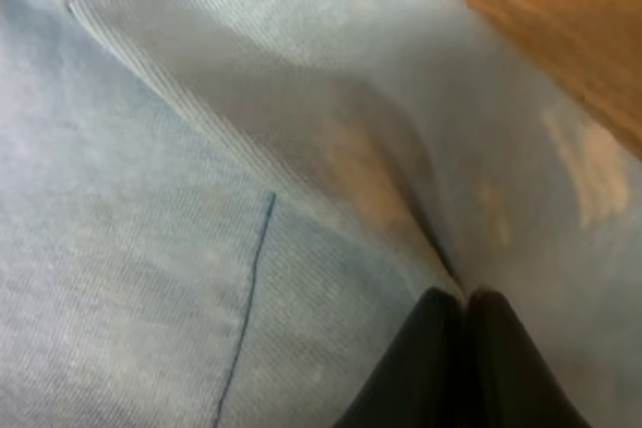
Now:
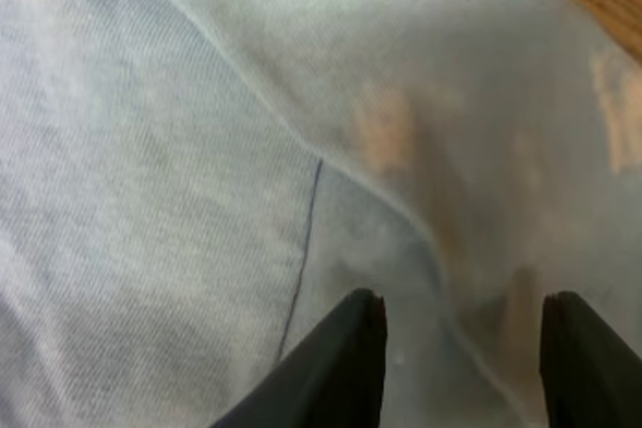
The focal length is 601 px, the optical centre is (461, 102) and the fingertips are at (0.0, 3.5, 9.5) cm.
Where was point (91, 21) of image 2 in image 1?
[35, 81]
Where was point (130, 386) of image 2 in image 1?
out of view
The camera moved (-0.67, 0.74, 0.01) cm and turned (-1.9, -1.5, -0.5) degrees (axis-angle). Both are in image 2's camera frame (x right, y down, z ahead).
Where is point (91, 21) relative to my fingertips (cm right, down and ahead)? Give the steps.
In image 1: (35, 81)
Lens distortion: small
Without the rotation = (35, 81) rotated by (1.9, 1.5, 0.5) degrees = (58, 58)
Parallax in y = 58 - 21 = 37 px
Pixels from centre = 58 - 102 = -44 px
Depth = (focal length * move down - pixels from centre * move ahead) / parallax = (601 * 0.74 - (-44) * 0.01) / 37 = (444.74 - (-0.44)) / 37 = 445.18 / 37 = 12.0 cm
Right of the camera = (x - centre x) * depth / focal length = (91 - 461) * 12.0 / 601 = -7.4 cm
Down from the camera = (y - centre y) * depth / focal length = (21 - 102) * 12.0 / 601 = -1.6 cm
From the fingertips = (right, down, depth) - fingertips = (-7.4, -1.6, 12.0) - (0.0, 3.5, 9.5) = (-7.4, -5.1, 2.5) cm
Between the fingers? no
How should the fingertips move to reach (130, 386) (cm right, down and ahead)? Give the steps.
In image 1: out of view, so can't triangulate
Depth by eye ≈ 11.2 cm
Right of the camera ≈ -6.3 cm
Down from the camera ≈ 5.4 cm
From the fingertips = (right, down, depth) - fingertips = (-6.3, 5.4, 11.2) - (0.0, 3.5, 9.5) = (-6.3, 1.9, 1.7) cm
Between the fingers? no
